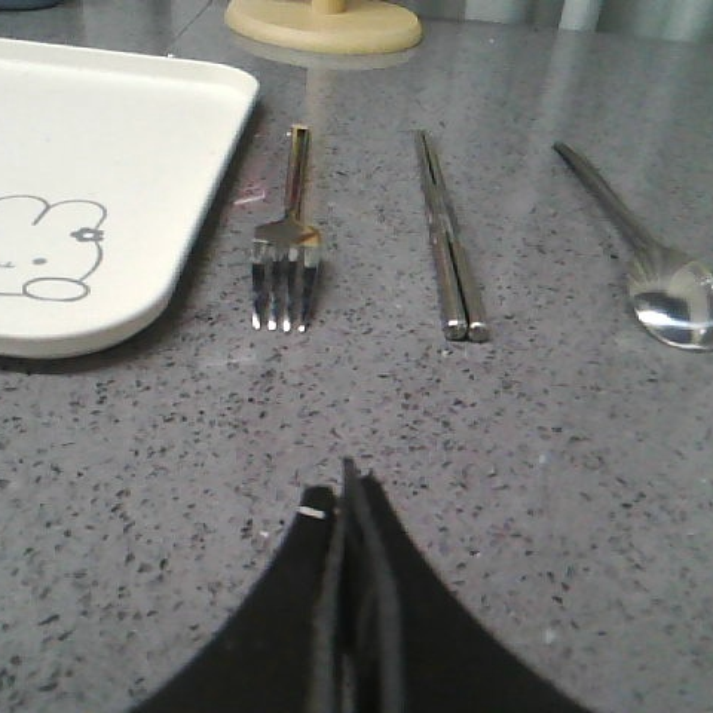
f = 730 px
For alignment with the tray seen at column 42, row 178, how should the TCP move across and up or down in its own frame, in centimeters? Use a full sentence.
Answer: The in-plane displacement from the gripper axis to the tray seen at column 42, row 178 amounts to 12.4 cm left and 2.6 cm up.
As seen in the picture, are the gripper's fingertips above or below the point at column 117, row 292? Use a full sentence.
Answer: The gripper's fingertips appear below the point at column 117, row 292 in the picture.
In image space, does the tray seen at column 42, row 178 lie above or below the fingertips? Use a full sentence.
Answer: In the picture, the tray seen at column 42, row 178 is above the fingertips.
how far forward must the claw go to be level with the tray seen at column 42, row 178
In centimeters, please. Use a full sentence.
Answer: For the fingertips to be even with the tray seen at column 42, row 178, the arm must advance 20.8 cm.
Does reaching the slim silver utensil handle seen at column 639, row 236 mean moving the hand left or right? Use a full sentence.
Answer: The slim silver utensil handle seen at column 639, row 236 is positioned to the gripper's right.
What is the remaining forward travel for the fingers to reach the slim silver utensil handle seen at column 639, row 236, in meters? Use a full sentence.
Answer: The remaining forward travel before the fingers are even with the slim silver utensil handle seen at column 639, row 236 is 0.201 m.
